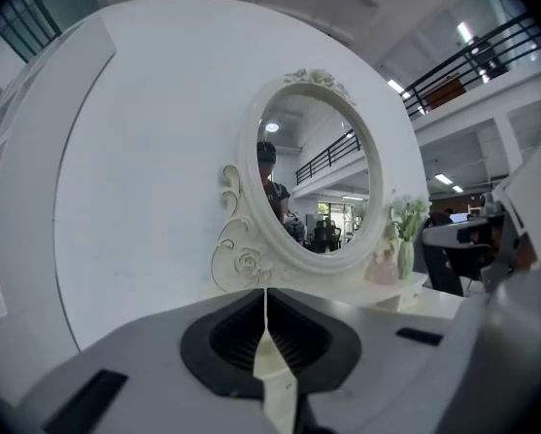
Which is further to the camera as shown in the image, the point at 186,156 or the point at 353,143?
the point at 353,143

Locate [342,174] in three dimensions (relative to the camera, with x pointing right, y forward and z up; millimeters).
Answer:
(259, 486, 150)

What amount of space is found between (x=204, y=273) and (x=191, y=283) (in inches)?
1.78

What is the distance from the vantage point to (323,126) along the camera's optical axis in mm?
474

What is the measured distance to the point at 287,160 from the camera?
422mm

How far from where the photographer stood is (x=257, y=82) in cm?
38.2

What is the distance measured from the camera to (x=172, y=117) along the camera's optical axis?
0.32m

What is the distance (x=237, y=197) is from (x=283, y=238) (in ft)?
0.49

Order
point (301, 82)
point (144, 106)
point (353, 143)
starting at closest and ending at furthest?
1. point (144, 106)
2. point (301, 82)
3. point (353, 143)

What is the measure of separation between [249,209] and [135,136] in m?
0.41

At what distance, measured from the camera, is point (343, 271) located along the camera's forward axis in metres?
0.40

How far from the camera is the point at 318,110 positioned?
468 mm

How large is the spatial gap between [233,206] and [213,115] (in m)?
0.28

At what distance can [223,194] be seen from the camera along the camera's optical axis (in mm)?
326

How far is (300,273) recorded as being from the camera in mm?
374

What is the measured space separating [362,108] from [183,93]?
2.229 feet

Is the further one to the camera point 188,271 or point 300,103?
point 300,103

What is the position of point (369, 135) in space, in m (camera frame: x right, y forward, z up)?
(0.396, 0.475, 0.319)

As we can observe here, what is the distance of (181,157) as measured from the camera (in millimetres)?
329

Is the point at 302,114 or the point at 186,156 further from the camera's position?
the point at 302,114

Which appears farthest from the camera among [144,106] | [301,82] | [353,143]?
[353,143]

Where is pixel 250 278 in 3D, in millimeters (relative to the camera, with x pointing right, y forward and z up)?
(-48, 334, -149)

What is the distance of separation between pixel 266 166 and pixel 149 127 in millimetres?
370
